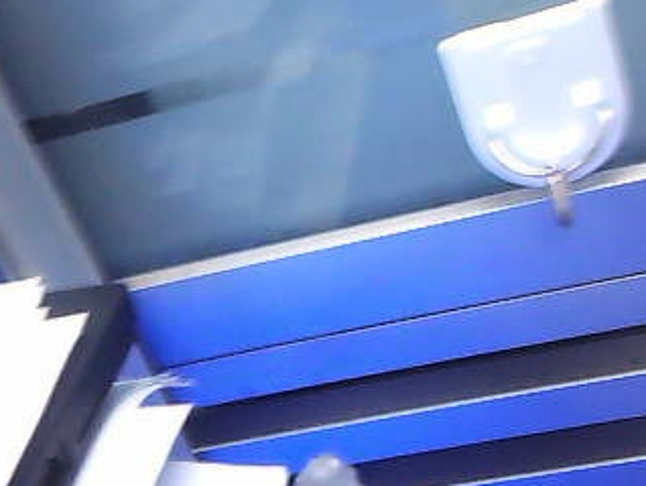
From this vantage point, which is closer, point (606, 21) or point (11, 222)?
point (606, 21)

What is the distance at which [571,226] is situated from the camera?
331 mm

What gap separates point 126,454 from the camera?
262mm

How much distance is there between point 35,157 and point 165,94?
2.16 inches

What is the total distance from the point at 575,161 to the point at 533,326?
0.234 feet

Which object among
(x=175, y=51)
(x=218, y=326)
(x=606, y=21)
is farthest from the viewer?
(x=218, y=326)

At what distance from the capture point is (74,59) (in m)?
0.34

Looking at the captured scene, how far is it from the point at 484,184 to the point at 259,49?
0.323 feet

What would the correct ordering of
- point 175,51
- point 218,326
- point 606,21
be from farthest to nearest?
point 218,326, point 175,51, point 606,21

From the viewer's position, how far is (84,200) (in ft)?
1.21

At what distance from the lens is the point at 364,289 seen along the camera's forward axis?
0.36 meters

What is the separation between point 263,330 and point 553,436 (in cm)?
12.1

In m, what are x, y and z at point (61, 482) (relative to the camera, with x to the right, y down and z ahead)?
(-0.066, 0.061, 0.250)

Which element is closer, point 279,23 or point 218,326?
point 279,23

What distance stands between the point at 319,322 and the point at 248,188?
0.06 metres

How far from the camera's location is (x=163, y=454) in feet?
0.86

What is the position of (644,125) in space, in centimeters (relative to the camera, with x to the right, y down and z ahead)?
(11.6, -4.2, 32.6)

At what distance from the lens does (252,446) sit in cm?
37.7

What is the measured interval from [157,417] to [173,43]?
13.3 centimetres

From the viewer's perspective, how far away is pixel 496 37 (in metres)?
0.30

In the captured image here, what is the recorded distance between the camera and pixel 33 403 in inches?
9.75

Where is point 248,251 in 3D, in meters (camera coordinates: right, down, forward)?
(-0.029, 0.003, 0.368)

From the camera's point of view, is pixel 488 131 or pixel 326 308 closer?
pixel 488 131
